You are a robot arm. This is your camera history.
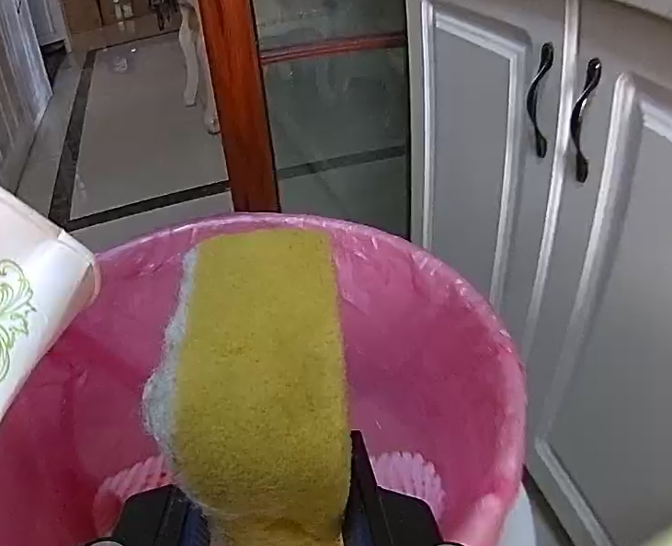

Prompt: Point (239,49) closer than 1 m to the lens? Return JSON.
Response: {"estimate": true}

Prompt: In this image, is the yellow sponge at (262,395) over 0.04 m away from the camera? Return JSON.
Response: {"estimate": true}

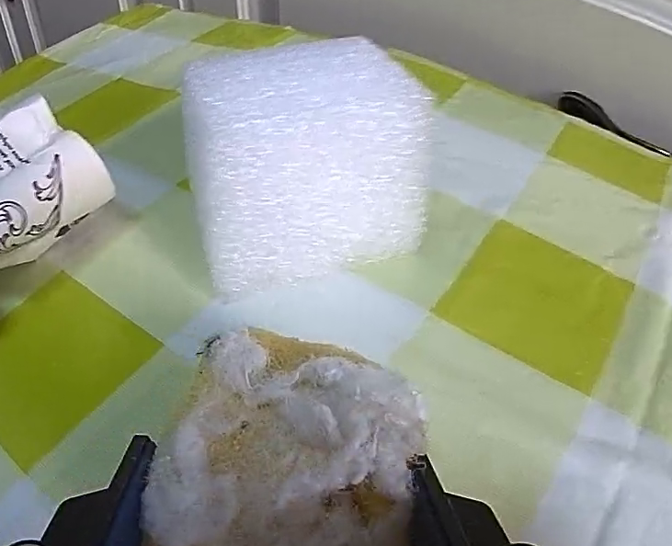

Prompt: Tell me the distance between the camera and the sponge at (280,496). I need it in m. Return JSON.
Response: {"estimate_m": 0.101}

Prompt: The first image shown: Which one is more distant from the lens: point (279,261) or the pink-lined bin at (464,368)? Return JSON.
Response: {"estimate": "pink-lined bin at (464,368)"}

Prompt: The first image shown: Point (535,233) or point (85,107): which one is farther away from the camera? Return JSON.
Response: {"estimate": "point (85,107)"}

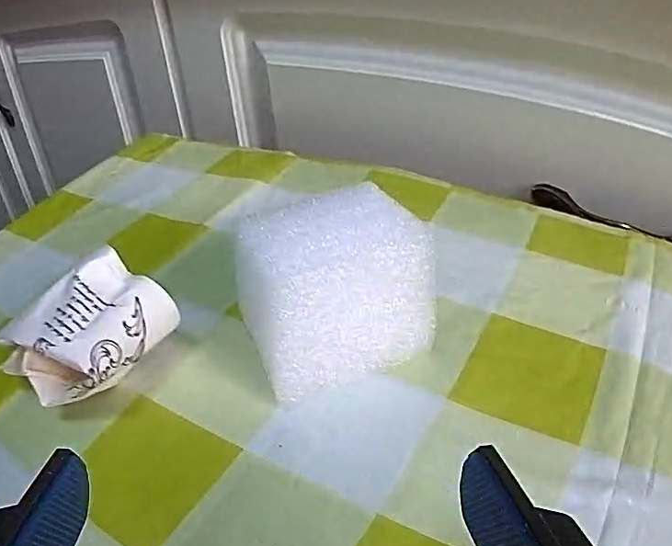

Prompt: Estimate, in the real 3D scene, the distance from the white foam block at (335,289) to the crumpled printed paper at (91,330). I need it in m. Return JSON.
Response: {"estimate_m": 0.092}

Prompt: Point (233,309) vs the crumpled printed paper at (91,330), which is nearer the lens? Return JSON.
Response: {"estimate": "crumpled printed paper at (91,330)"}

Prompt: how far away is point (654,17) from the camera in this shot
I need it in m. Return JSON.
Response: {"estimate_m": 0.242}

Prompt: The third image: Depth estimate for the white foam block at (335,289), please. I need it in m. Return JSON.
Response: {"estimate_m": 0.194}

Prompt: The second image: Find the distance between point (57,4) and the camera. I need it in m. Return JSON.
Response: {"estimate_m": 0.524}

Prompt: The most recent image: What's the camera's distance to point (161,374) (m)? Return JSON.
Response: {"estimate_m": 0.233}

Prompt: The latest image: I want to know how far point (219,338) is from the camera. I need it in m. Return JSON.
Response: {"estimate_m": 0.249}

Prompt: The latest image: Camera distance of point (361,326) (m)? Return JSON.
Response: {"estimate_m": 0.205}

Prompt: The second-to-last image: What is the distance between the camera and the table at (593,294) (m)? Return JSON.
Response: {"estimate_m": 0.178}

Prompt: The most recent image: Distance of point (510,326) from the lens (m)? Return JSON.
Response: {"estimate_m": 0.244}

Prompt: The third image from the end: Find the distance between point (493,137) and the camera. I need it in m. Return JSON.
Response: {"estimate_m": 0.674}

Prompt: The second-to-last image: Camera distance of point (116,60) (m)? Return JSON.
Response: {"estimate_m": 0.309}

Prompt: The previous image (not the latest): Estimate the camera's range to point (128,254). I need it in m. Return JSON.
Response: {"estimate_m": 0.188}

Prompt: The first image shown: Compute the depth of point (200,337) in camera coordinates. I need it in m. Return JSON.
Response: {"estimate_m": 0.080}

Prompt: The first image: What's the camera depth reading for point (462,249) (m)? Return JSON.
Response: {"estimate_m": 0.847}

